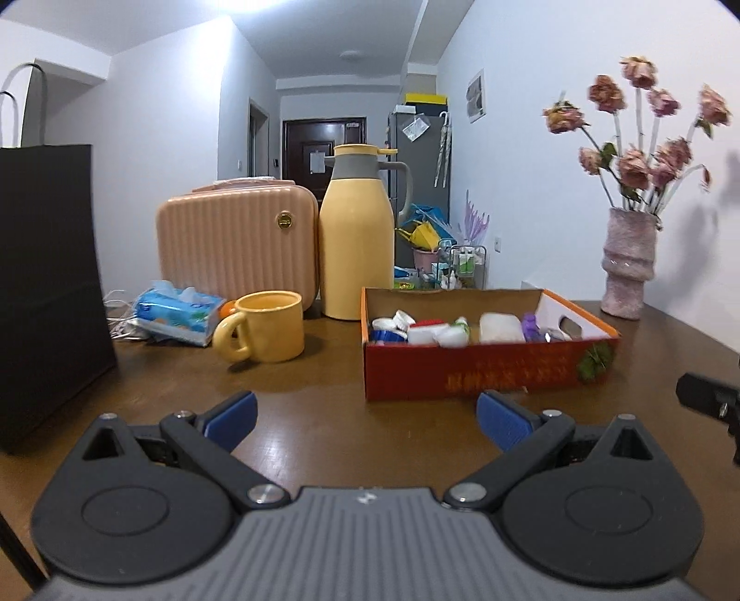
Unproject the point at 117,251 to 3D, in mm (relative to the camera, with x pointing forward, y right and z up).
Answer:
(2599, -2361, 540)

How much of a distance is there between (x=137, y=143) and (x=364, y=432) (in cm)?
329.0

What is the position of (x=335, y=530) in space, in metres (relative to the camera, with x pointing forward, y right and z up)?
(0.049, -0.006, -0.037)

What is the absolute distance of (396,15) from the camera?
2.32 m

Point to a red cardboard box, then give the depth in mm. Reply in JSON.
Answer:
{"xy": [490, 367], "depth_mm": 358}

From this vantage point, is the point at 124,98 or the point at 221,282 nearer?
the point at 221,282

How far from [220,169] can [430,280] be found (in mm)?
1969

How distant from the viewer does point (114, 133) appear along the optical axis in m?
2.26

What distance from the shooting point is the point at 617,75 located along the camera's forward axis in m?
0.70

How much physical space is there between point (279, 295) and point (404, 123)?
291.3 centimetres

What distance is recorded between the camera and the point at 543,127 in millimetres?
1288

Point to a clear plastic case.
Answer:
(501, 327)

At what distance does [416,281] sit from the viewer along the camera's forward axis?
9.695 ft

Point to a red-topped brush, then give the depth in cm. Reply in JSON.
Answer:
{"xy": [427, 329], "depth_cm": 41.0}

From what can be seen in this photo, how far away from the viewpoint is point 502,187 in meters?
1.85

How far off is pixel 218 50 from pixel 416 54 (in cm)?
201.2

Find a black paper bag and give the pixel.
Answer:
(46,287)

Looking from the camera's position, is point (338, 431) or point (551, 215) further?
point (551, 215)

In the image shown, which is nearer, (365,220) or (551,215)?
(365,220)

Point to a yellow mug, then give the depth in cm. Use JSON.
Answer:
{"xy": [266, 326], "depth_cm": 44.0}

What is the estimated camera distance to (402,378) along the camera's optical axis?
360 millimetres

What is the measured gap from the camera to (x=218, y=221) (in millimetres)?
554
